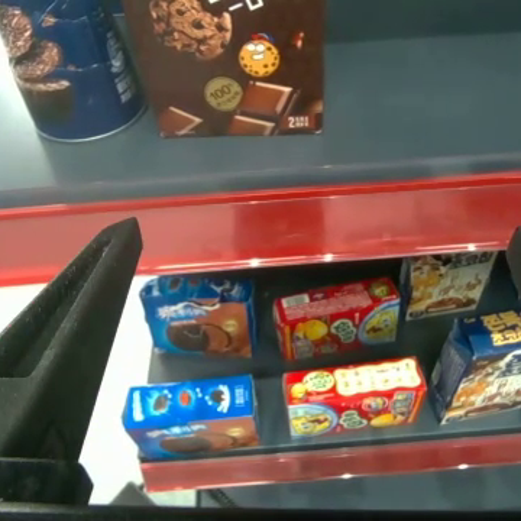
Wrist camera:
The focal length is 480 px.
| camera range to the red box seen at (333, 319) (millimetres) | 549 |
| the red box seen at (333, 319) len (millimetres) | 146 |
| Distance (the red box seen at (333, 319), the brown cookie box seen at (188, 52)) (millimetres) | 377 |
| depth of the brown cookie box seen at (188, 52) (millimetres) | 223 |
